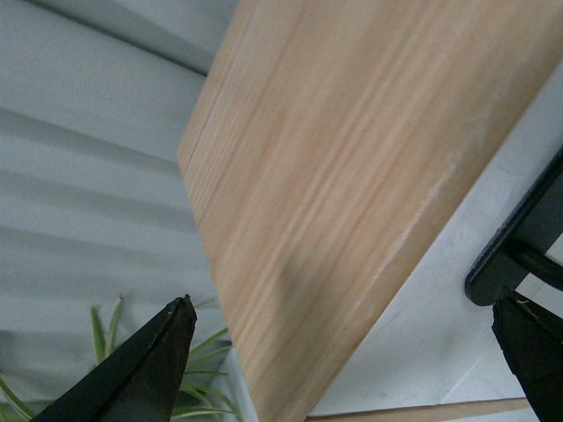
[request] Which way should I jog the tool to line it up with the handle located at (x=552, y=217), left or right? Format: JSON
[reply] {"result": "right"}
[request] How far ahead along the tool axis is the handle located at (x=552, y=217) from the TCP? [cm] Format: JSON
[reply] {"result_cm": 2.6}
